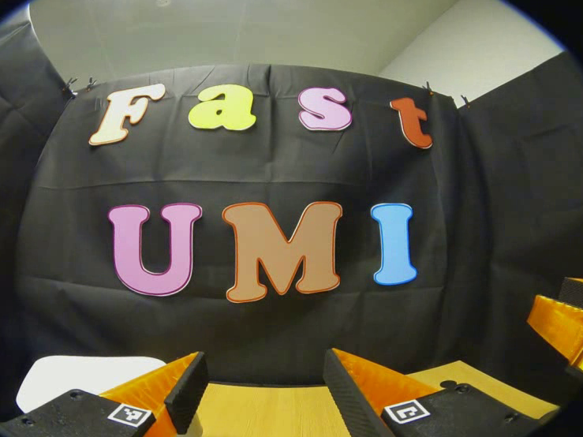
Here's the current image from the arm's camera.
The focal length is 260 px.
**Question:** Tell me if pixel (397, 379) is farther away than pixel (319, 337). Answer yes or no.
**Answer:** No.

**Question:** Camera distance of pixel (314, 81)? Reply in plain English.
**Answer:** Along the camera's viewing axis, pixel (314, 81) is 79.5 centimetres out.

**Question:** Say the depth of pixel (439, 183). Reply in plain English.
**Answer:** Measured from the camera, pixel (439, 183) is 72.3 centimetres away.

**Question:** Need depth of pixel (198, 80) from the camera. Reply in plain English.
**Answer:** The camera is separated from pixel (198, 80) by 76.9 centimetres.

